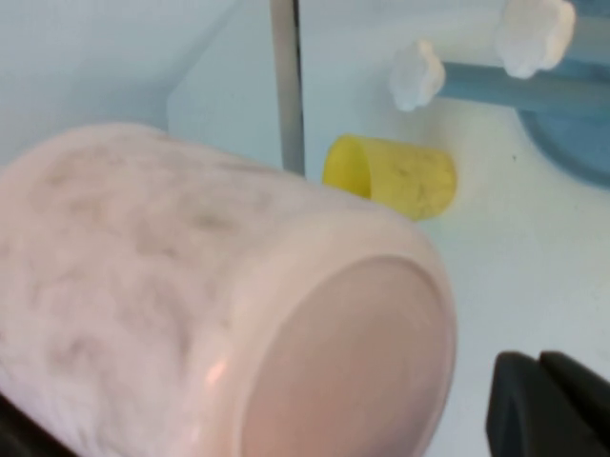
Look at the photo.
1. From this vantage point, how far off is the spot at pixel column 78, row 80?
1058 mm
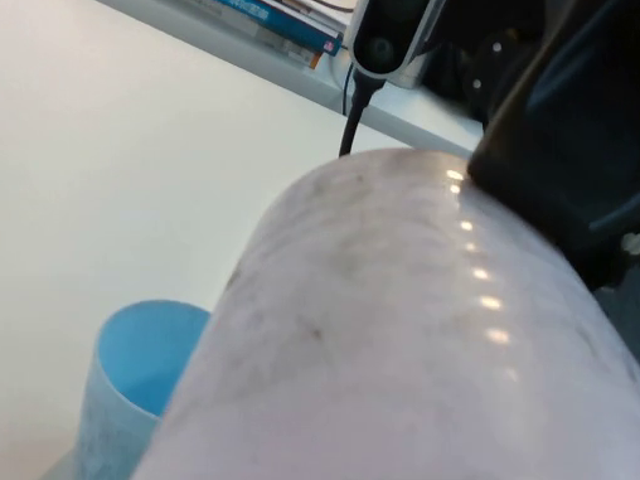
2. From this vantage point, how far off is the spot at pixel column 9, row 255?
513 mm
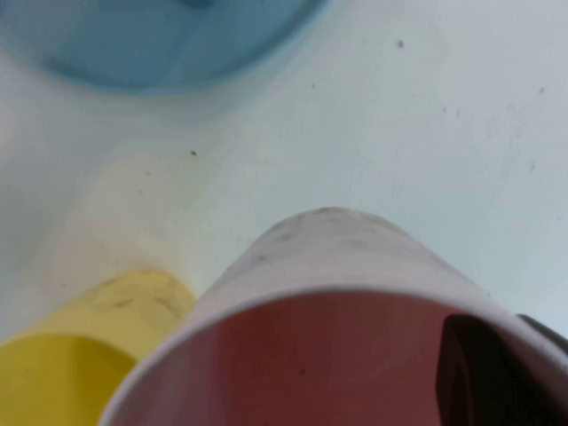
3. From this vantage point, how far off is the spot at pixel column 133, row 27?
240 mm
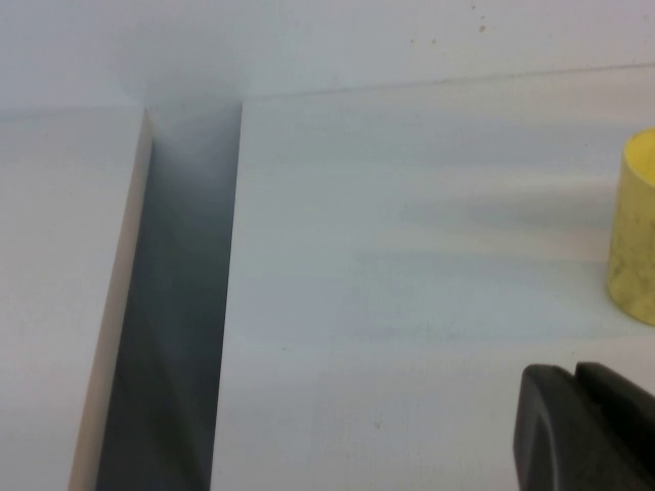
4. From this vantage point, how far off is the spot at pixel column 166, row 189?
594 mm
